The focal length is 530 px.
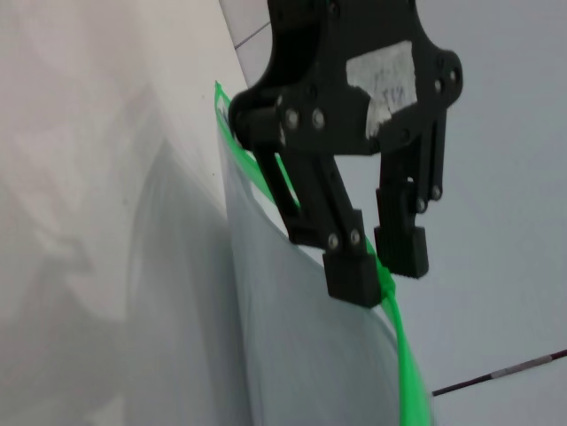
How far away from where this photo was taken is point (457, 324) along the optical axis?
43.7 cm

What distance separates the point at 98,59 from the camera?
0.38 m

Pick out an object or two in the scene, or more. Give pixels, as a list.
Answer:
- green document bag [292, 347]

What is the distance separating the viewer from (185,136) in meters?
0.43

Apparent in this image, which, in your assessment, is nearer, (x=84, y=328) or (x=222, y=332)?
(x=84, y=328)

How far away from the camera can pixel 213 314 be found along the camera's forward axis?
14.30 inches

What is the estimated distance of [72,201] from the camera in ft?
1.01

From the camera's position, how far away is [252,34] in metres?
0.59

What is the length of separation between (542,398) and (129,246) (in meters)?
0.31

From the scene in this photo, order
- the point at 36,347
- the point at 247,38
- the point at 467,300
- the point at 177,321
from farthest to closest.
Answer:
1. the point at 247,38
2. the point at 467,300
3. the point at 177,321
4. the point at 36,347

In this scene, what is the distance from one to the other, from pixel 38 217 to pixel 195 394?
13.4 centimetres

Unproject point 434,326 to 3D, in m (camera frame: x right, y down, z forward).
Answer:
(0.120, 0.093, 0.447)

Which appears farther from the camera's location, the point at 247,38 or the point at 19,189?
the point at 247,38

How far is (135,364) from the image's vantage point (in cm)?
29.4

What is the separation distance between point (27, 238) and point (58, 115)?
0.09m

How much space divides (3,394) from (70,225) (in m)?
0.10

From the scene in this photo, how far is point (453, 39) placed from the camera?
1.577 ft

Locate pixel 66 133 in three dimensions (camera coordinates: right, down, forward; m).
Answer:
(-0.134, -0.049, 0.326)
